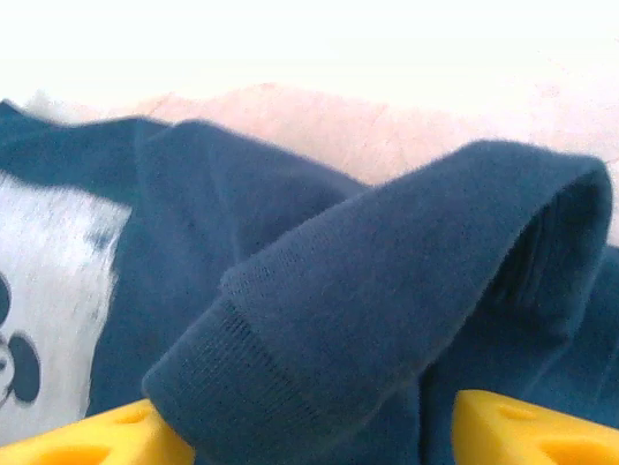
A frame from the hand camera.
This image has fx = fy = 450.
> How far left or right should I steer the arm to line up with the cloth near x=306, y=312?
left by 3 millimeters
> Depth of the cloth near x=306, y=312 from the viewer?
roughly 71 millimeters
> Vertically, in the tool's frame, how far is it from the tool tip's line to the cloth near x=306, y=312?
up by 32 millimeters
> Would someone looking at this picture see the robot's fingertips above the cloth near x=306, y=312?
no
